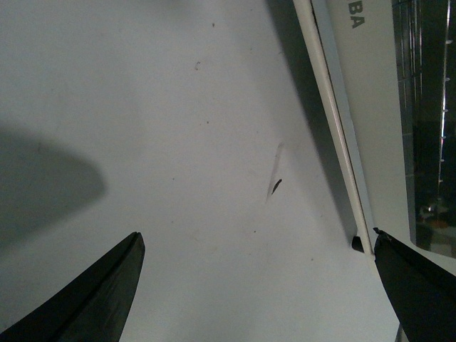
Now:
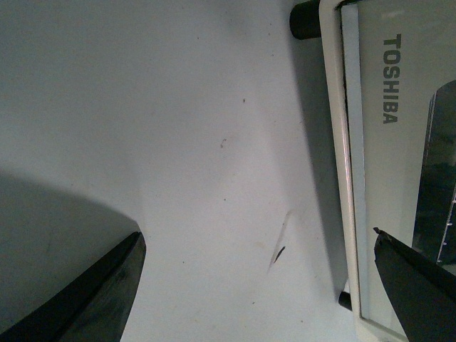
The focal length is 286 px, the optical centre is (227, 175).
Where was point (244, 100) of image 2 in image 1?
[213, 24]
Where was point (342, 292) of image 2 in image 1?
[354, 237]
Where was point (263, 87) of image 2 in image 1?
[233, 12]
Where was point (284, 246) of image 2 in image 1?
[281, 179]
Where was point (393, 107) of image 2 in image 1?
[358, 7]
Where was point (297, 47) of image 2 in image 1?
out of view
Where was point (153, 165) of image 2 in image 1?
[128, 80]
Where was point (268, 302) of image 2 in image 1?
[271, 233]
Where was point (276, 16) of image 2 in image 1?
out of view
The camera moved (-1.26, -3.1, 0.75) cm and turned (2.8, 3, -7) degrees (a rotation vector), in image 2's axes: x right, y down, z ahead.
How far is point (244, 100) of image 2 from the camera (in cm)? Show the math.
Same point in image 1: (213, 24)
Lens distortion: small
With the camera's turn undone = (213, 24) rotated by (-2.8, -3, 7) degrees = (216, 40)
Shift in y = 40 - 100 = -60 px
Pixels from centre = 40 - 175 = -135 px
Depth = (focal length * move down - pixels from centre * move ahead) / shift = (286 * (-3.1) - (-135) * 0.75) / (-60) = (-886.6 - (-101.25)) / (-60) = -785.35 / (-60) = 13.1 cm
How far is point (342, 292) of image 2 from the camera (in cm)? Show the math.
Same point in image 1: (354, 237)
Lens distortion: small
With the camera's turn undone = (354, 237) rotated by (-2.8, -3, 7) degrees = (329, 264)
Shift in y = 264 - 292 = -28 px
Pixels from centre = 264 - 175 = 89 px
Depth = (focal length * move down - pixels from centre * move ahead) / shift = (286 * (-3.1) - 89 * 0.75) / (-28) = (-886.6 - 66.75) / (-28) = -953.35 / (-28) = 34.0 cm
